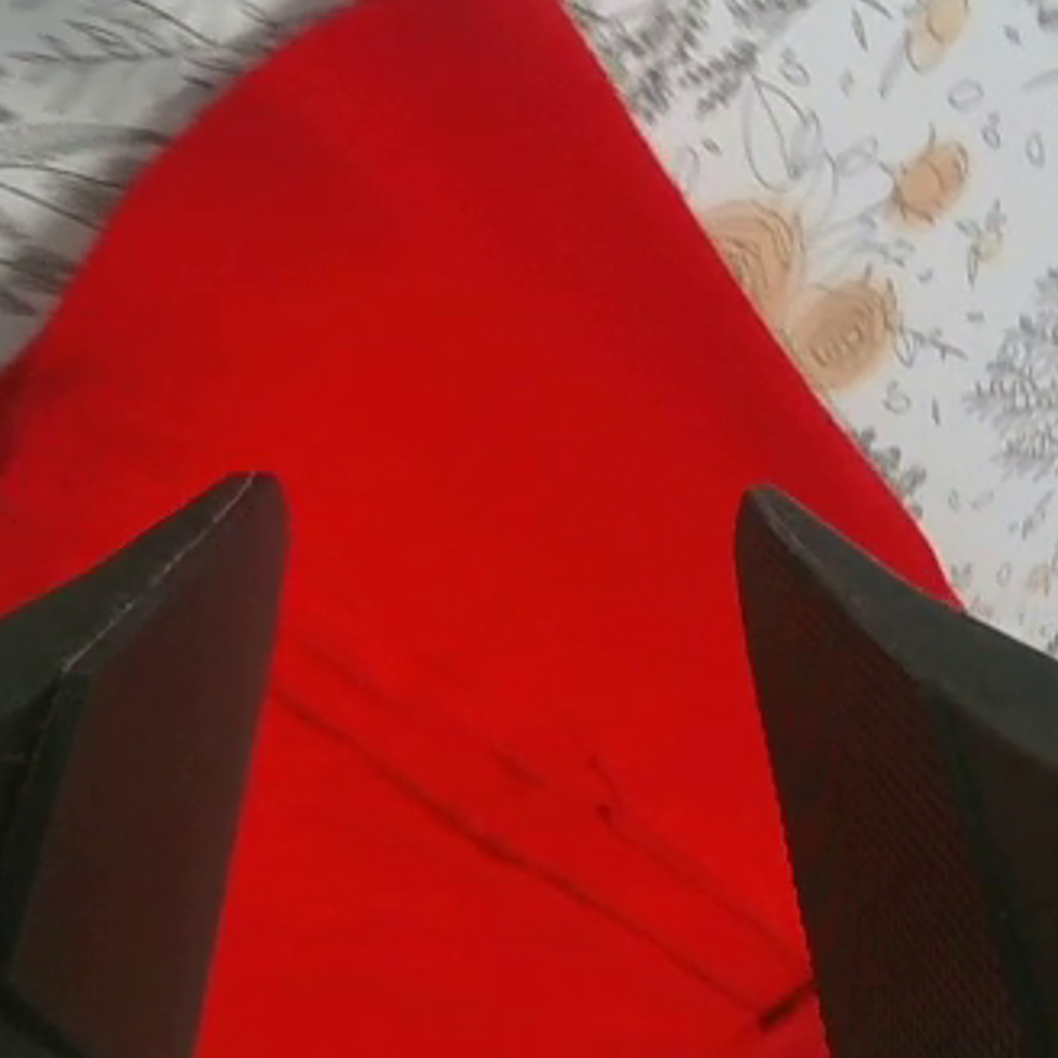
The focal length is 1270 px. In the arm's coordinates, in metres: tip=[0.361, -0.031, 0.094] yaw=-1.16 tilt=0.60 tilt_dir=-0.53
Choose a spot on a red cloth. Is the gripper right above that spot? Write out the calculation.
Red cloth: at (411, 285)
Going straight down, the gripper lands at: (283, 259)
Error right in the image ≈ 0.022 m
Error up in the image ≈ -0.010 m
Image right, in the arm's axes = (cos(yaw), sin(yaw)) = (cos(-1.16), sin(-1.16)) = (0.399, -0.917)
Image up, in the arm's axes = (-sin(yaw), cos(yaw)) = (0.917, 0.399)
Move = error right * image right + error up * image up = 0.022 * (0.399, -0.917) + (-0.010) * (0.917, 0.399) = (0.000, -0.024) m
Goal = tip + move = (0.361, -0.031) + (0.000, -0.024) = (0.361, -0.055) m
Length of the move = sqrt(0.000^2 + (-0.024)^2) = 0.024 m
Lined up (within 0.02 m)? 0.024 >= 0.02, so no
